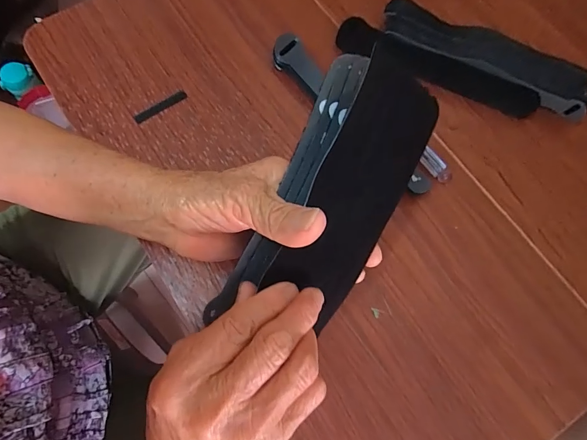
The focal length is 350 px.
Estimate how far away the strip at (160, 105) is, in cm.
34.2
